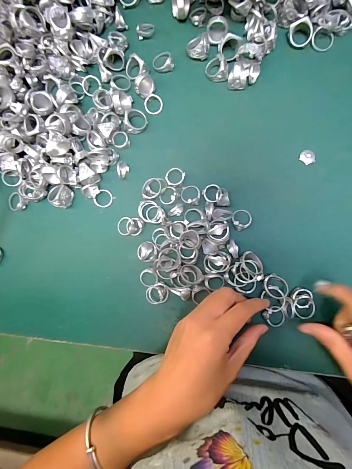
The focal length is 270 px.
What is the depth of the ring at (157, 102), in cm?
32.2
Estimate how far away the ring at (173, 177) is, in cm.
31.1
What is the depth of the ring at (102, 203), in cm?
32.0
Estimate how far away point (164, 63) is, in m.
0.319
